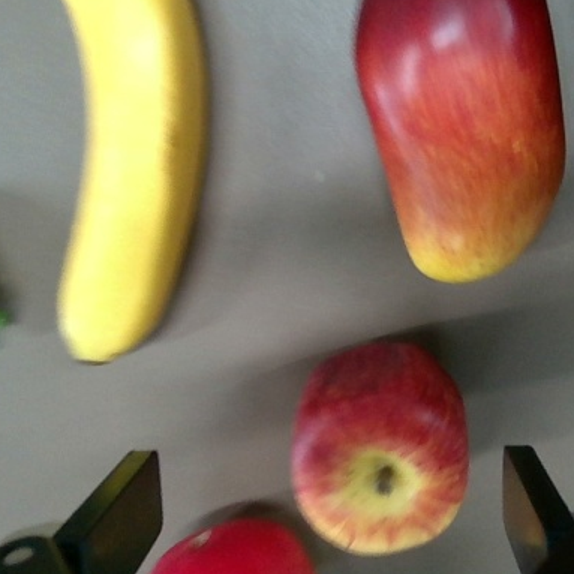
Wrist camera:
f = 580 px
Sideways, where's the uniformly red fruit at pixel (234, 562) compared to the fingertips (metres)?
Compared with the fingertips, the uniformly red fruit at pixel (234, 562) sits off to the side by 0.05 metres to the left.
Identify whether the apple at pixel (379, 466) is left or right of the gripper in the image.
The side of the gripper that the apple at pixel (379, 466) is on is the right.
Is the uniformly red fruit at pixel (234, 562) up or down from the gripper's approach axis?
In the gripper's own frame, the vertical direction toward the uniformly red fruit at pixel (234, 562) is down.
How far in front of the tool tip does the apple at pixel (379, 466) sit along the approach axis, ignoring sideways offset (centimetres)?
Measured along the approach axis, the fingertips are short of the apple at pixel (379, 466) by 3 centimetres.
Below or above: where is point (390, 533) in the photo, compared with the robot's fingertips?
Point (390, 533) appears below the robot's fingertips in the photo.
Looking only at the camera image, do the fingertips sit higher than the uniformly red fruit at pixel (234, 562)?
Yes.
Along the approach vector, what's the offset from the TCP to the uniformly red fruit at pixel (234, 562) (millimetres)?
For the fingertips to be even with the uniformly red fruit at pixel (234, 562), the arm must advance 64 millimetres.
